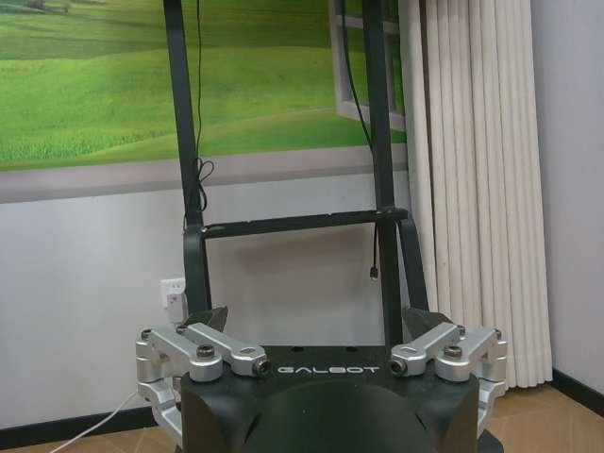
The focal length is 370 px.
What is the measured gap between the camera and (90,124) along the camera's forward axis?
39.26 inches

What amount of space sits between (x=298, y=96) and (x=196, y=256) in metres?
0.56

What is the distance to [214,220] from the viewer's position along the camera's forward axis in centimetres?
106.8

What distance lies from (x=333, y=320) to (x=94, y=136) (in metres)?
0.87

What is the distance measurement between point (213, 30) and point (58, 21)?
40.3 centimetres

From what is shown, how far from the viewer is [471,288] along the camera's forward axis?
103.6 centimetres

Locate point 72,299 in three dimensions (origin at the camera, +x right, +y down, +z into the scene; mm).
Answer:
(-635, 193, 1030)

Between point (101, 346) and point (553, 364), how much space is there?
133.8cm

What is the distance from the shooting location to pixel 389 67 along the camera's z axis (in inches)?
42.92

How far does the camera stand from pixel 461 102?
99.3cm

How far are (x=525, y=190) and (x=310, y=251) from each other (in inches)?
24.91

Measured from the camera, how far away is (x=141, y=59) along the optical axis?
100.2 cm

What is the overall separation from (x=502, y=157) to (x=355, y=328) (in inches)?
25.95

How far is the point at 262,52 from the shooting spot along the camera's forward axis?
1045mm

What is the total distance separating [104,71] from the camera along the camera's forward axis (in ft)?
3.25

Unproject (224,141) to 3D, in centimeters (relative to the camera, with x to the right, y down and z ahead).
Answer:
(-21.1, -25.6, 105.1)

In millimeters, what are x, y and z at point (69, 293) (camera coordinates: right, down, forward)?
(-642, 174, 1028)

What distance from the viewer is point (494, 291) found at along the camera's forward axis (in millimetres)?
1044

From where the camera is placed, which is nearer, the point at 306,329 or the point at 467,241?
the point at 467,241

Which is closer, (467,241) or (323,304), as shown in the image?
(467,241)
